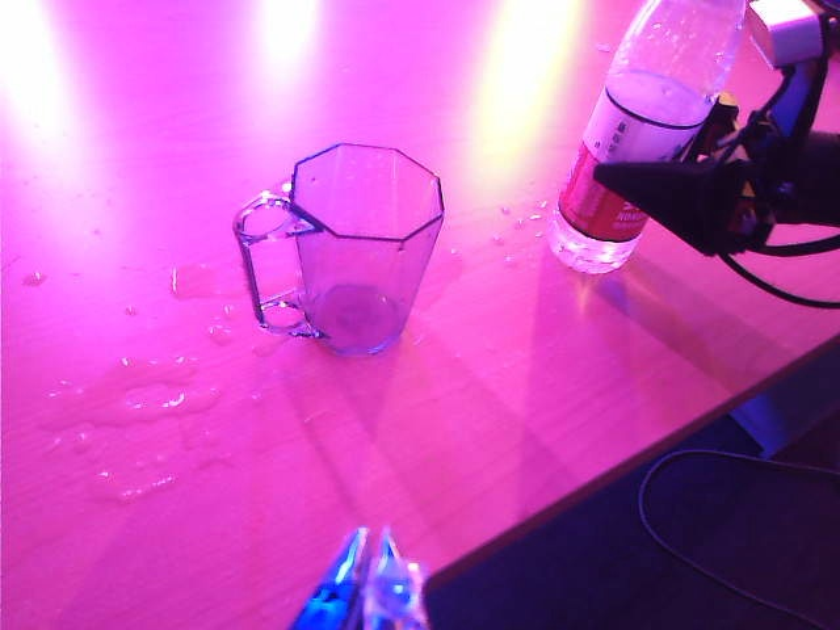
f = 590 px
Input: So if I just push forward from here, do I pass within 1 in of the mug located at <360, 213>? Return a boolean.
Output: False
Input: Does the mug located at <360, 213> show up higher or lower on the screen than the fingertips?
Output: Higher.
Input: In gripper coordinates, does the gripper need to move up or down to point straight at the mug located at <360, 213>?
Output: Down.
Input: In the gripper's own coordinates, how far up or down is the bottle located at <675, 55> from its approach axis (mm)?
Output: Up: 44 mm.
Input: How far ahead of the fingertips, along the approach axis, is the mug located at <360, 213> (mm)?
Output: 277 mm.
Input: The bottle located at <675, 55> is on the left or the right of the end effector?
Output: Right.
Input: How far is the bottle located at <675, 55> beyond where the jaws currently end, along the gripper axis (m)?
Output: 0.305 m.
